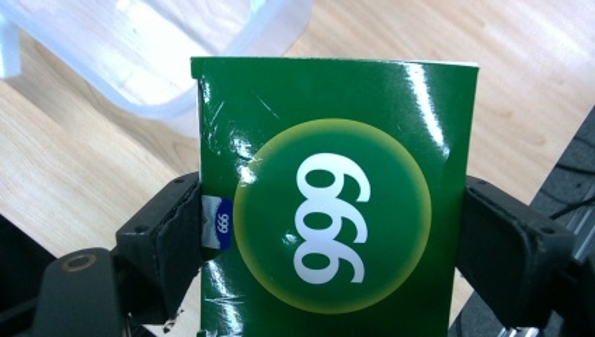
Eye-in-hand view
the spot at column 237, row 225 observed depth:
3.4 inches
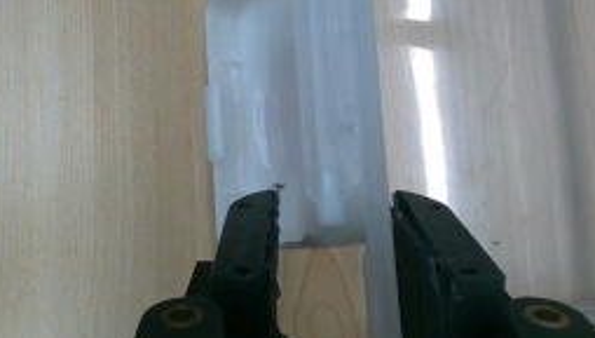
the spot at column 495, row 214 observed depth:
7.0 inches
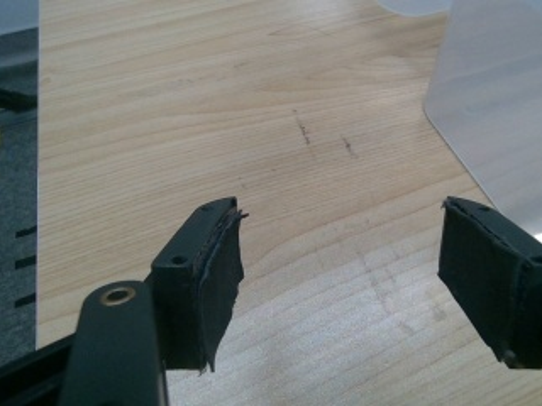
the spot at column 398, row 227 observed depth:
7.0 inches
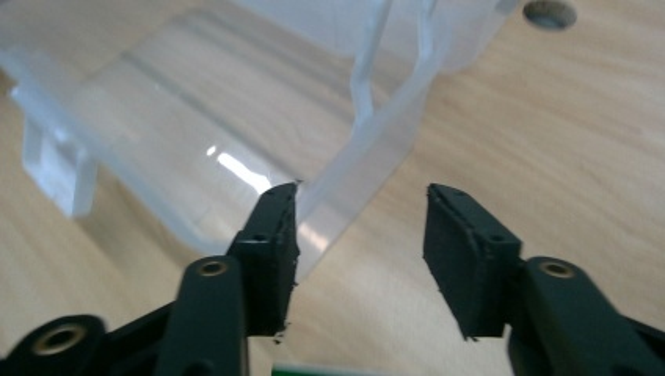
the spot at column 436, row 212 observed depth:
3.6 inches
